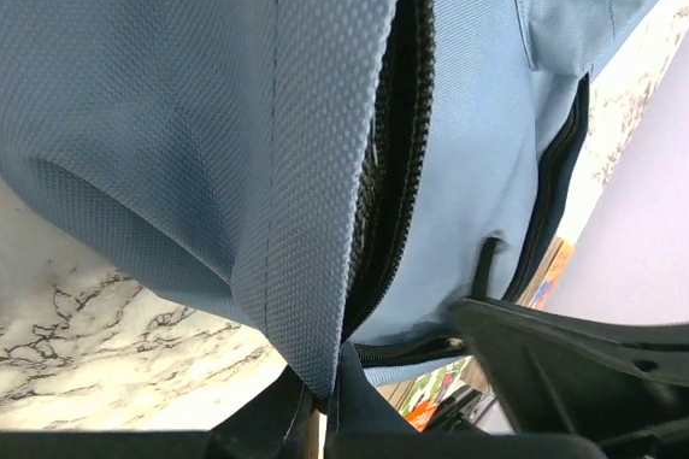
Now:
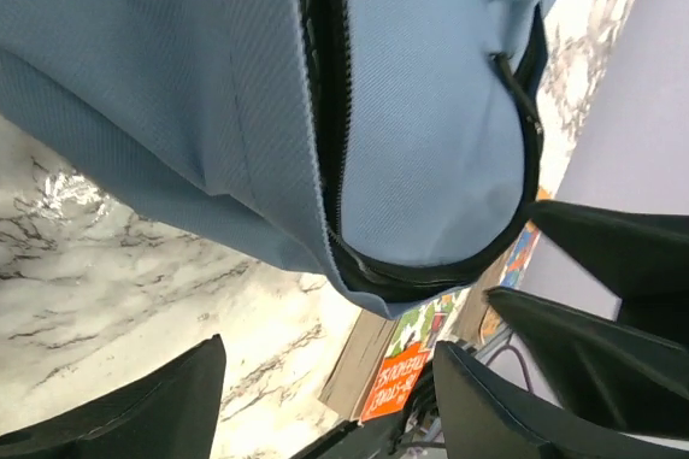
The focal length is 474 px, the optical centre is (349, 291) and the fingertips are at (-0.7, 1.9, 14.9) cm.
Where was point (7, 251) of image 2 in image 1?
[22, 373]
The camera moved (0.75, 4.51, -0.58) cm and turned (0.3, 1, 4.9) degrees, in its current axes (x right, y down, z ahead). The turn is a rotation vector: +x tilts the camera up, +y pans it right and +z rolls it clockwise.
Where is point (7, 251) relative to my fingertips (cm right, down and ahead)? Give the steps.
In image 1: (22, 373)
Lens distortion: small
Corrected for the turn = (22, 373) rotated by (-0.3, -1, -4.9) degrees = (18, 405)
Parallax in y = 405 - 251 = 154 px
Pixels from centre = 405 - 291 = 114 px
Depth = (focal length * move down - pixels from centre * move ahead) / parallax = (474 * 4.51 - 114 * (-0.58)) / 154 = (2137.74 - (-66.12)) / 154 = 2203.86 / 154 = 14.3 cm
Right of the camera: about -10.5 cm
Down from the camera: about -1.2 cm
From the fingertips = (right, down, depth) - fingertips = (-10.5, -1.2, 14.3) - (-0.7, 1.9, 14.9) = (-9.8, -3.1, -0.6) cm
Between the fingers? no
